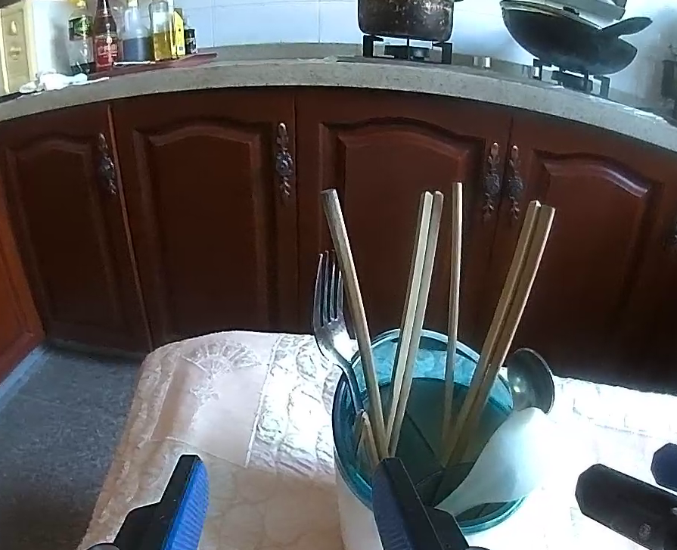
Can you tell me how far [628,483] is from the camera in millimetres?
118

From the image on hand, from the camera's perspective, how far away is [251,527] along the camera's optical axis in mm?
285

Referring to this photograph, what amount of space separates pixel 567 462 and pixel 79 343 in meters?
1.281

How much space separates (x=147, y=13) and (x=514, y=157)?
998 mm

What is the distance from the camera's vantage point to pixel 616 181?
792 millimetres

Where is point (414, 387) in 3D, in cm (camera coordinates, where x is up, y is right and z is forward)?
(-6.9, 4.8, 28.2)

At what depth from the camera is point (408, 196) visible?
2.903 feet

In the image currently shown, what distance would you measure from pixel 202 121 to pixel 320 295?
0.749m

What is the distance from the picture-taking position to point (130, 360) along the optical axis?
4.080 ft

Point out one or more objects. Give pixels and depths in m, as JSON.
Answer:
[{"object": "wok", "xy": [567, 36], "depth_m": 0.824}, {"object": "pot", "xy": [405, 6], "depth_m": 0.861}, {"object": "white spoon", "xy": [492, 467], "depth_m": 0.231}, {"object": "fork", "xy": [330, 312], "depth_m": 0.237}, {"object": "metal spoon", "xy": [531, 382], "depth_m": 0.239}, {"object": "microwave", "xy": [13, 52], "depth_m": 0.967}]

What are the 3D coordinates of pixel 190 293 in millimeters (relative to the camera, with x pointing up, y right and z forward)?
(-39, -345, 1057)

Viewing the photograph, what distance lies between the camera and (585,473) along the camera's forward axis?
134mm

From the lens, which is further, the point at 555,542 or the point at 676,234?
the point at 676,234

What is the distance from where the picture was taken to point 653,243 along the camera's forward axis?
824 millimetres

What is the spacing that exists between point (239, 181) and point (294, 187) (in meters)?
0.113

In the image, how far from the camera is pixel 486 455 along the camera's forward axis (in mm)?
240

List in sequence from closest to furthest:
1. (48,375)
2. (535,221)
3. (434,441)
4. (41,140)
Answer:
(535,221)
(434,441)
(41,140)
(48,375)

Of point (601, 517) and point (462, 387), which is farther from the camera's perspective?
point (462, 387)
